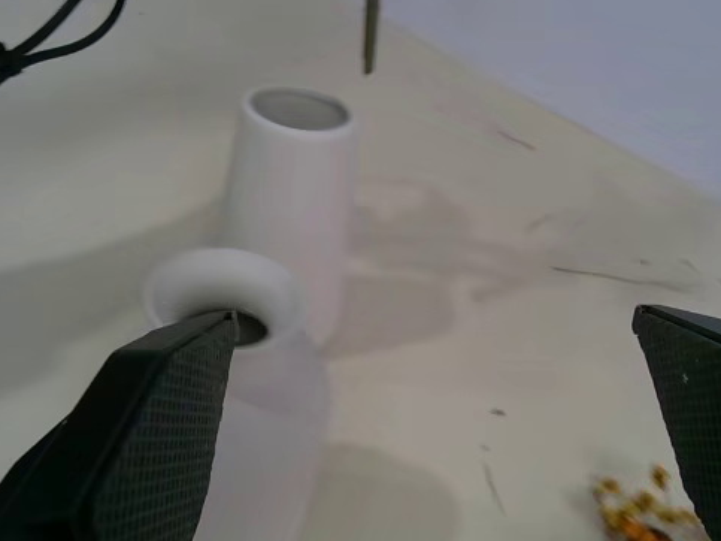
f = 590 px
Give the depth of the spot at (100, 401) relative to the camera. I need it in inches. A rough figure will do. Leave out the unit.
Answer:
3
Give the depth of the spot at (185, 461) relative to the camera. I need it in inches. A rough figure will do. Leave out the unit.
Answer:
3
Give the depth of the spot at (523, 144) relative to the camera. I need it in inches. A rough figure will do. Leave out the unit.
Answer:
25
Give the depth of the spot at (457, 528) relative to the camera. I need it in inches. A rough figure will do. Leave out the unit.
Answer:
11
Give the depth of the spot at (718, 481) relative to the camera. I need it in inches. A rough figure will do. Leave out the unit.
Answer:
3
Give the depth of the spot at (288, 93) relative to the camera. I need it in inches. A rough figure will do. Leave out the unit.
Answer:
12
